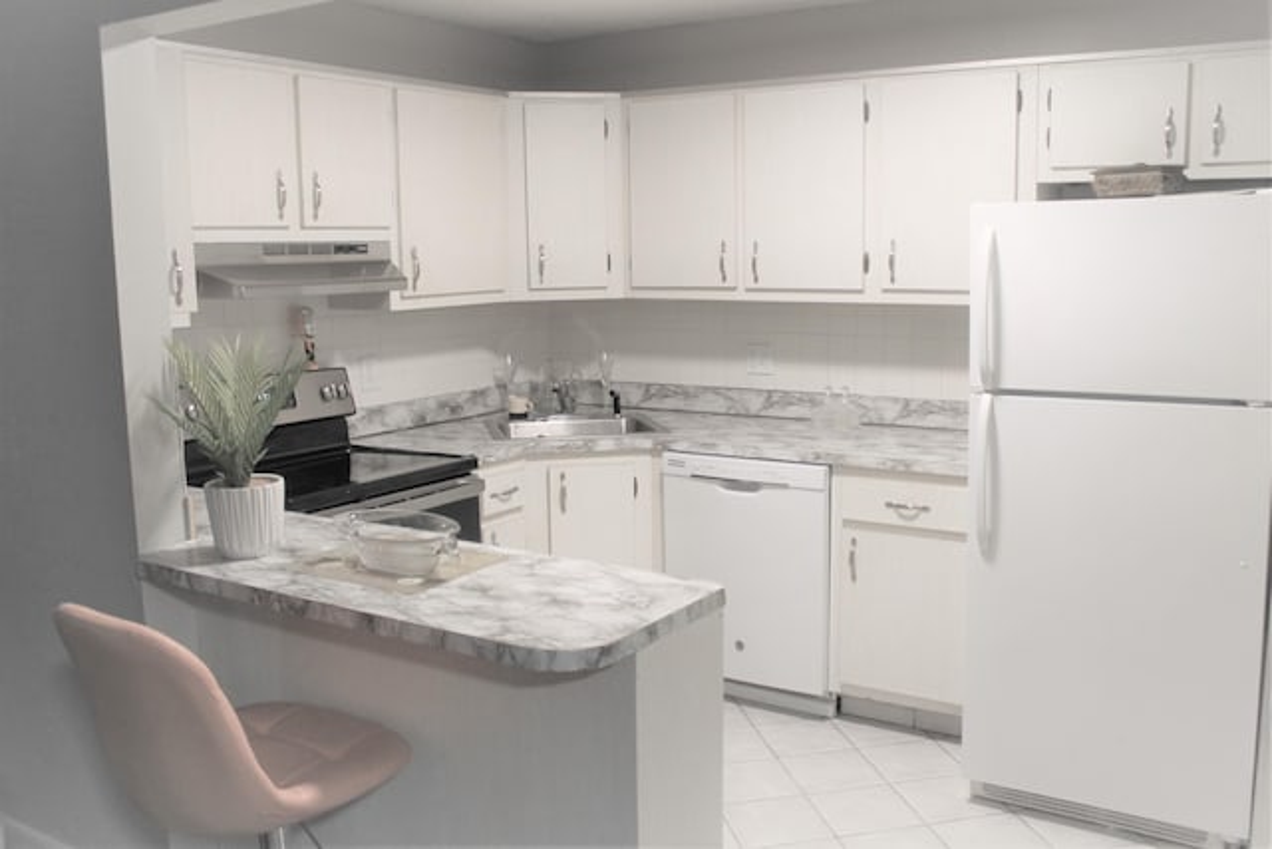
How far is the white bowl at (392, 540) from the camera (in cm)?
237.5
